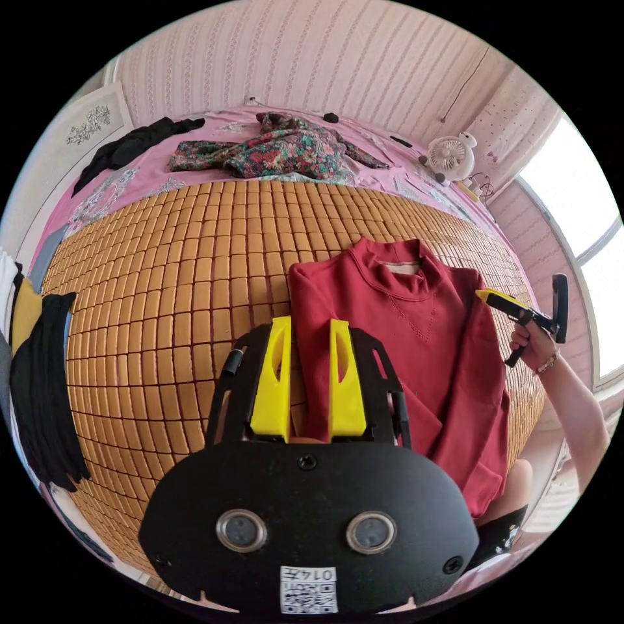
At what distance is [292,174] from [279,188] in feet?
0.217

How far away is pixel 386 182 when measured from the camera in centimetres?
41.1

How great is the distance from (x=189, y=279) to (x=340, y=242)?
22.8 centimetres

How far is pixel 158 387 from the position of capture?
149 mm

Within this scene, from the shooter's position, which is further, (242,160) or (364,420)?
(242,160)

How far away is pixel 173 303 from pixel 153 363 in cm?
7.5

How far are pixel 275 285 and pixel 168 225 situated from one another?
224 mm

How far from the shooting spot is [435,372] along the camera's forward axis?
230 mm

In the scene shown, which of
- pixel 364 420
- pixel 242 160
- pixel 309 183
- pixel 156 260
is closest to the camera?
pixel 364 420

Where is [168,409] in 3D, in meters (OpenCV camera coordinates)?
(-0.157, 0.098, 0.144)

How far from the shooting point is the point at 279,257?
240 millimetres

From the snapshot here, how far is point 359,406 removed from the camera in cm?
6.9

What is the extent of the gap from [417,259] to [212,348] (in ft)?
1.129

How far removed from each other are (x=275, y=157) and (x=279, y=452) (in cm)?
44.4

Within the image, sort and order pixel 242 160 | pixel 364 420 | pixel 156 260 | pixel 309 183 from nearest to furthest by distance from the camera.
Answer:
pixel 364 420, pixel 156 260, pixel 242 160, pixel 309 183

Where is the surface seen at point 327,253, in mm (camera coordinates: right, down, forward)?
(21, -96, 261)

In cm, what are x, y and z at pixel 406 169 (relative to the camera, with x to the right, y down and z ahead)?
(36.1, -57.8, 51.6)

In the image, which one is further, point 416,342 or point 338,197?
point 338,197

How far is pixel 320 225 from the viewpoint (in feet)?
0.924

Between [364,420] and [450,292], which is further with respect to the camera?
[450,292]

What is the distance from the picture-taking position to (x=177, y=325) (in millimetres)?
177

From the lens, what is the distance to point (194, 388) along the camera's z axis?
0.159 m

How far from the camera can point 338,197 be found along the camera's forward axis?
12.82 inches
